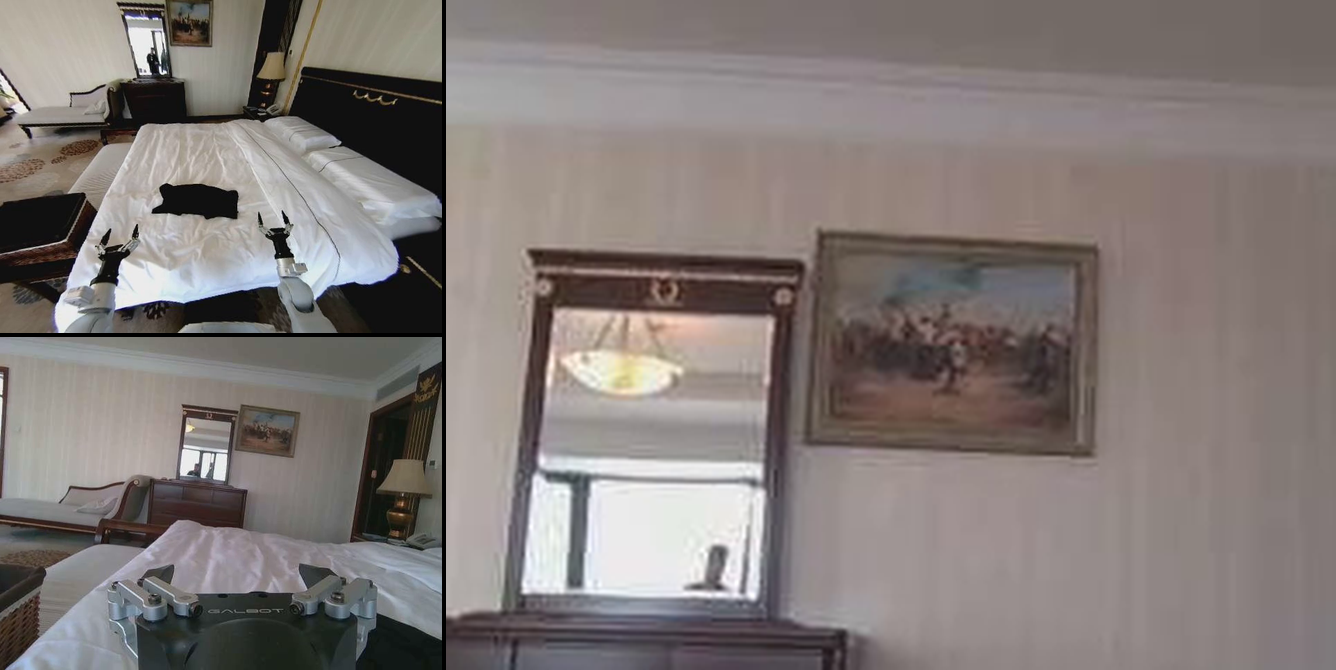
the spot at pixel (1247, 132) z distance from camera ... 3.93 m.
the spot at pixel (1230, 560) z distance from camera ... 3.63 m.
the spot at pixel (1055, 202) z distance from camera ... 3.90 m.
the spot at pixel (1172, 592) z distance from camera ... 3.62 m.
the spot at pixel (982, 263) z distance from camera ... 3.86 m.
the spot at pixel (941, 446) z distance from camera ... 3.74 m.
